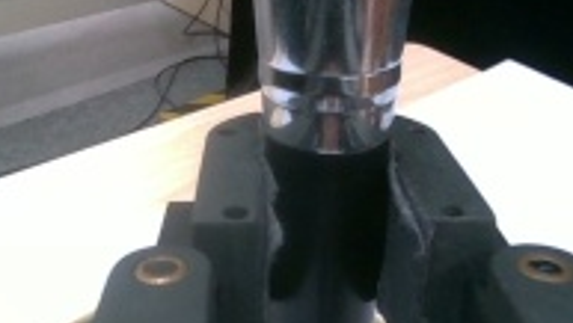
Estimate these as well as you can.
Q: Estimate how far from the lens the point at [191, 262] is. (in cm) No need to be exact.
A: 7 cm.
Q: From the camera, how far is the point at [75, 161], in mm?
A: 400 mm.
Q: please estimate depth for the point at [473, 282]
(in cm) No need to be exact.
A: 8 cm.
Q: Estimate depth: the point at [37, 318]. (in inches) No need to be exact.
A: 11 in.
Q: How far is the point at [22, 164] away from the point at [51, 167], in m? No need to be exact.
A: 1.14 m.
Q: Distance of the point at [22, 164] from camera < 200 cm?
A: Yes.
